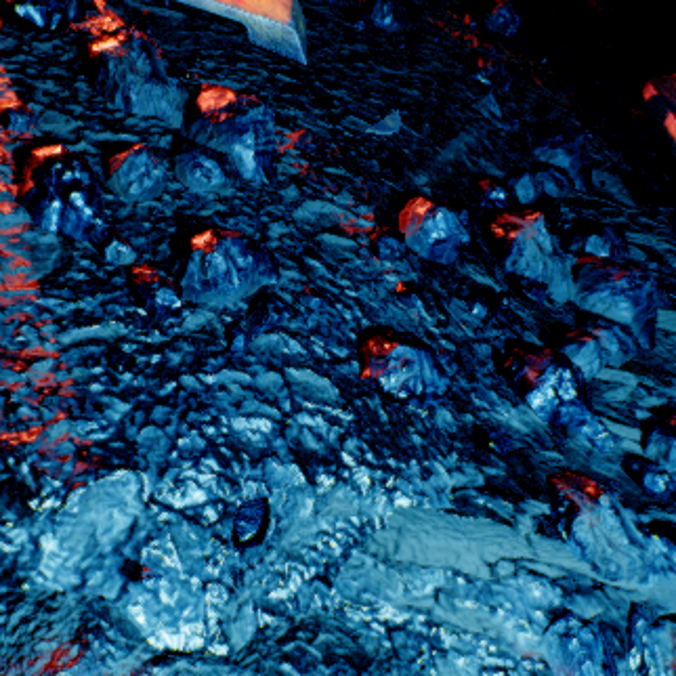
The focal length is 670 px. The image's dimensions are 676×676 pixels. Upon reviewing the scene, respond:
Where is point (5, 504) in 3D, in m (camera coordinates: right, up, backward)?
(-0.63, -0.31, -1.21)

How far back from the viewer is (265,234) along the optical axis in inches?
75.5

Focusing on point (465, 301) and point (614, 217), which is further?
point (614, 217)

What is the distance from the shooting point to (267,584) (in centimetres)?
138

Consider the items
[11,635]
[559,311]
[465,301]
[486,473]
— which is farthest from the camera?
[559,311]

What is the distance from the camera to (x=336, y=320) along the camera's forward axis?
183cm

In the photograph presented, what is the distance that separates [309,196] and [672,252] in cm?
168

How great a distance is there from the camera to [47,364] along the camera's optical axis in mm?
1381

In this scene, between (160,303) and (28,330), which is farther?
(160,303)

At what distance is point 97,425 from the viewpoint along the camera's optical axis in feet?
4.43

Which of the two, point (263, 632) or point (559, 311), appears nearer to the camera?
point (263, 632)

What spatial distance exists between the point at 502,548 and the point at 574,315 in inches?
42.0

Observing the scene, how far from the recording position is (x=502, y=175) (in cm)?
286

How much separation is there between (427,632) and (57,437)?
34.3 inches

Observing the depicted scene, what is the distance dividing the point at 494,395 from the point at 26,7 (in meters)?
1.84

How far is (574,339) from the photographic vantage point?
2208 mm

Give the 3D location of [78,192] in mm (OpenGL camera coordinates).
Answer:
(-640, 359, -1571)

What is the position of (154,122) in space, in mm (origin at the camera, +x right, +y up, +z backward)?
(-572, 665, -1994)

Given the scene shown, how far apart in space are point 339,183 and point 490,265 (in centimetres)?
60

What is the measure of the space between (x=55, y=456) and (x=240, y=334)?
52cm

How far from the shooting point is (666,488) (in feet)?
6.51

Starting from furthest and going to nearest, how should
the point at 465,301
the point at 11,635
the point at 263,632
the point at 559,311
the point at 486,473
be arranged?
1. the point at 559,311
2. the point at 465,301
3. the point at 486,473
4. the point at 263,632
5. the point at 11,635

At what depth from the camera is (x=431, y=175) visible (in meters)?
2.56
